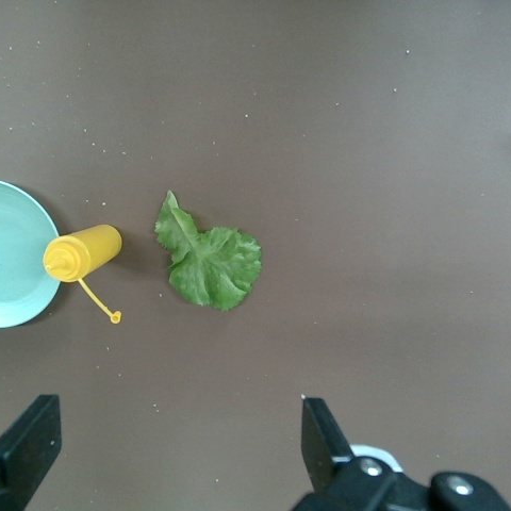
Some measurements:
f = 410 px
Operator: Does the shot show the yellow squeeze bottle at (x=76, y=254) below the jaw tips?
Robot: No.
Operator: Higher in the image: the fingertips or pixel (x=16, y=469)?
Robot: The fingertips.
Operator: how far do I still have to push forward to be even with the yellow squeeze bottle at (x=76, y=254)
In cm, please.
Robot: Roughly 24.7 cm.
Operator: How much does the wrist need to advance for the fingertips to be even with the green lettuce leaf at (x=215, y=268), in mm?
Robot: Roughly 384 mm.
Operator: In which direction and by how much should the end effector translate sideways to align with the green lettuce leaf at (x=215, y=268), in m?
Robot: Right: 0.018 m.
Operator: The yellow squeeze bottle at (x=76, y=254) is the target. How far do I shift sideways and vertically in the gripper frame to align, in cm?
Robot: Left: 12.1 cm; up: 3.4 cm.
